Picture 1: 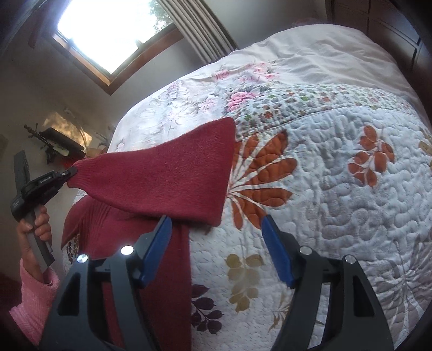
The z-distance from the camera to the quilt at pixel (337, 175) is 0.170 m.
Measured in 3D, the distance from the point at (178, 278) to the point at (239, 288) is 0.085 m.
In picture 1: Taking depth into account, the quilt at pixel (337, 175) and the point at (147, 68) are 2.059 m apart.
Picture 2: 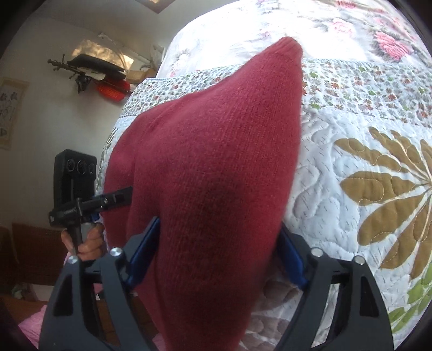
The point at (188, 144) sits 0.086 m from the camera.
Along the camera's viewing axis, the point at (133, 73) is 1.882 m out.
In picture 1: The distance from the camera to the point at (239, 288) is 0.191 m.
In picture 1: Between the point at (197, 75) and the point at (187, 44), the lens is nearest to the point at (197, 75).
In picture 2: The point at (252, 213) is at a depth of 0.078 m.
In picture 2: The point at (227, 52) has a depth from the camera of 0.525 m.
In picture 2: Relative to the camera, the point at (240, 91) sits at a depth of 0.086 m.
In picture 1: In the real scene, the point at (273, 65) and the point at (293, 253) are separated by 0.738 m, point to point.
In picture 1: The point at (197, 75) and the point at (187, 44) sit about 0.845 m from each other.
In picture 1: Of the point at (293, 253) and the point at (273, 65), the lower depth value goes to the point at (293, 253).
